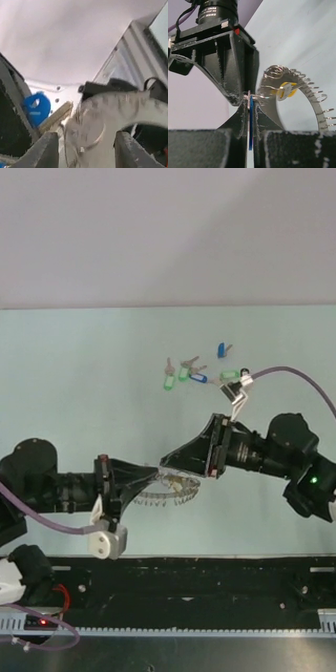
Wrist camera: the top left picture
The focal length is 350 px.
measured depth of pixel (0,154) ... 164mm
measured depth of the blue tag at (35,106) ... 181mm
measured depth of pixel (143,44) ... 673mm
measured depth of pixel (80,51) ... 780mm
